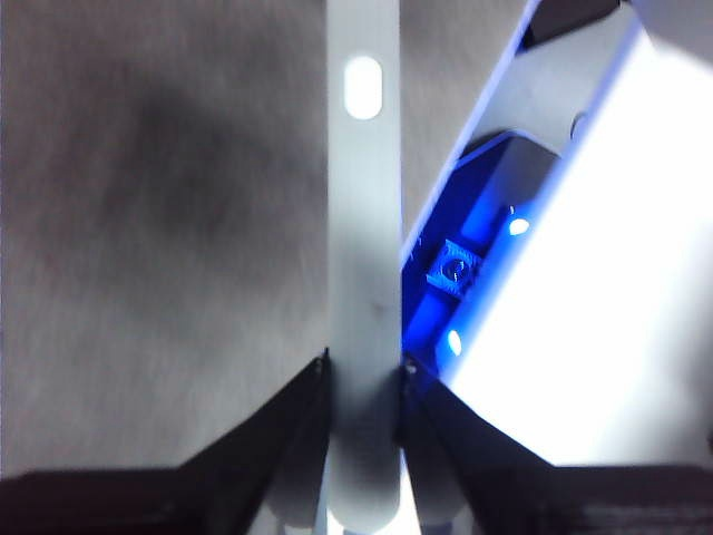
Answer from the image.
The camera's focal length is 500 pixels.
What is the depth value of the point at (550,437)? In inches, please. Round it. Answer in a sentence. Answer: The distance from the camera to the point at (550,437) is 10 inches.
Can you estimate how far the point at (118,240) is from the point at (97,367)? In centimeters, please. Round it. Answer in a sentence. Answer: The direct distance between the point at (97,367) and the point at (118,240) works out to 6 centimeters.
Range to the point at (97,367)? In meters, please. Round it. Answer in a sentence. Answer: From where the picture was taken, the point at (97,367) is about 0.24 meters away.
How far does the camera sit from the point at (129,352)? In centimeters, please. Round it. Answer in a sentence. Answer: From the lens, the point at (129,352) is about 24 centimeters away.
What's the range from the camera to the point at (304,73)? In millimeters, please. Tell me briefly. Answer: The point at (304,73) is at a depth of 240 millimeters.
